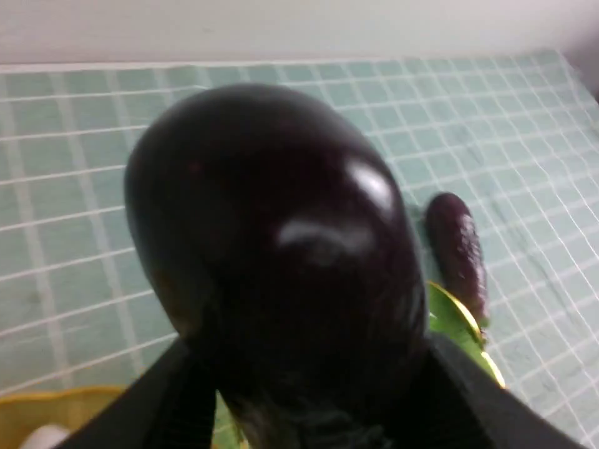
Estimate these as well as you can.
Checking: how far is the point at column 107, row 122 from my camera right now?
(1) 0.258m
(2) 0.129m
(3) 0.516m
(3) 0.516m
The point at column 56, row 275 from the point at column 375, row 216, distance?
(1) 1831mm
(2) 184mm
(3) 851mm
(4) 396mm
(4) 396mm
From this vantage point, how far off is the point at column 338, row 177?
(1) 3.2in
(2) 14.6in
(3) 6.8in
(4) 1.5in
(1) 3.2in
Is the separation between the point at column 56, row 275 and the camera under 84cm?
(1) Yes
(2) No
(1) Yes
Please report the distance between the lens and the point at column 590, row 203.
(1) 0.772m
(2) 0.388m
(1) 0.772m
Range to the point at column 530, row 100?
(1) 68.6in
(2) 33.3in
(2) 33.3in
